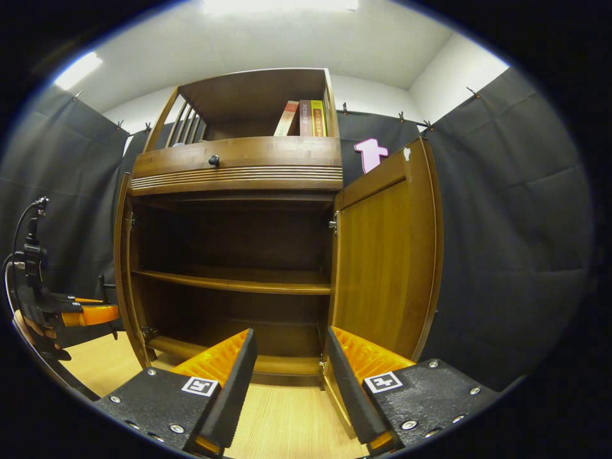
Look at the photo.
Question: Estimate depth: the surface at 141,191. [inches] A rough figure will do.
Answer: 16 inches

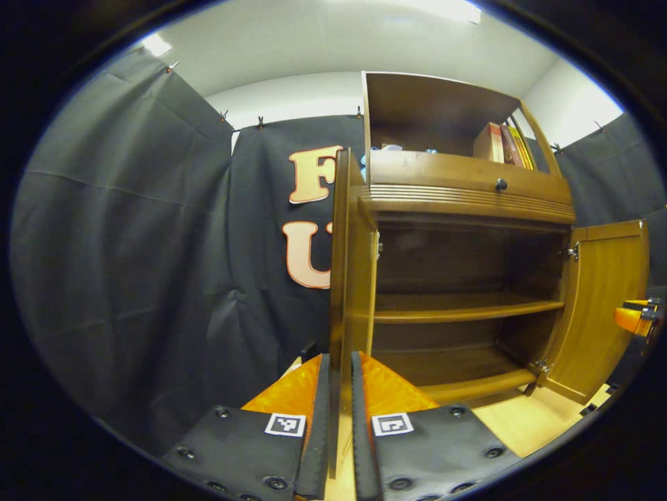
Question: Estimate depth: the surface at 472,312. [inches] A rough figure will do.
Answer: 15 inches

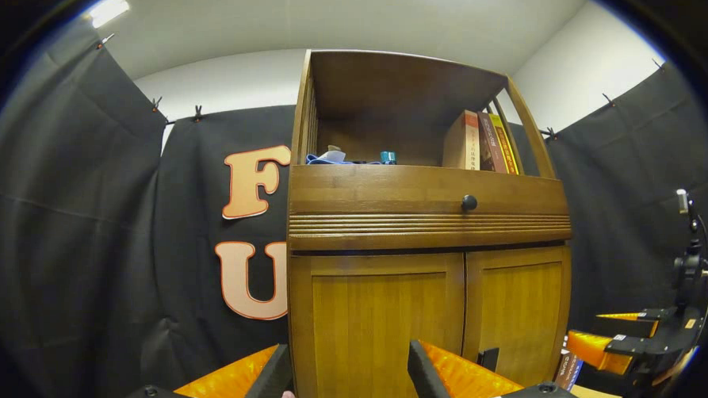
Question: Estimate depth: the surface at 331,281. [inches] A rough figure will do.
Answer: 14 inches

